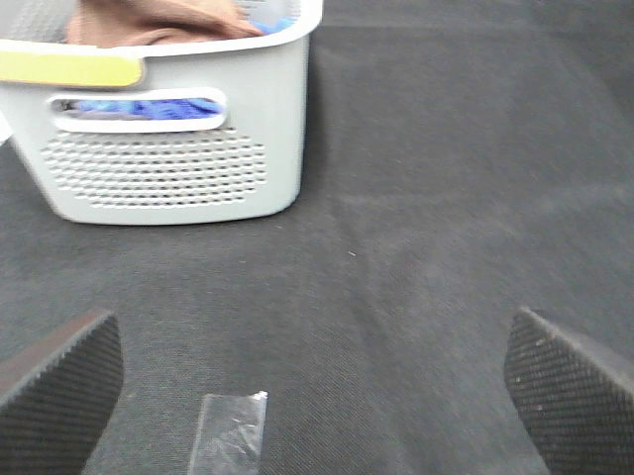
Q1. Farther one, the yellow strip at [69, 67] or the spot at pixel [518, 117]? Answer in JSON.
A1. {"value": "spot at pixel [518, 117]"}

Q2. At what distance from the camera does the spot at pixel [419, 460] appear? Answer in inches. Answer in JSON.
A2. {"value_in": 12.5}

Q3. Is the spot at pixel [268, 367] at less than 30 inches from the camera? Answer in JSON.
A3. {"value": true}

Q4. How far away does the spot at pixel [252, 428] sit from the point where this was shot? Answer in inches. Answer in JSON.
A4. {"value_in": 13.3}

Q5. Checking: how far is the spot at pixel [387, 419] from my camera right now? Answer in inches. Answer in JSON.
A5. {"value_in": 13.2}

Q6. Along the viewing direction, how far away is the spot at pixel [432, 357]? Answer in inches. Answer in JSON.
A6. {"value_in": 14.1}

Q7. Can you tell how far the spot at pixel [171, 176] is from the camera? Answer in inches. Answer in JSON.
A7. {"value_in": 14.5}

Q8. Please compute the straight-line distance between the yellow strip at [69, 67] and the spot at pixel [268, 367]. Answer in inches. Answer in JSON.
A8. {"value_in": 9.3}

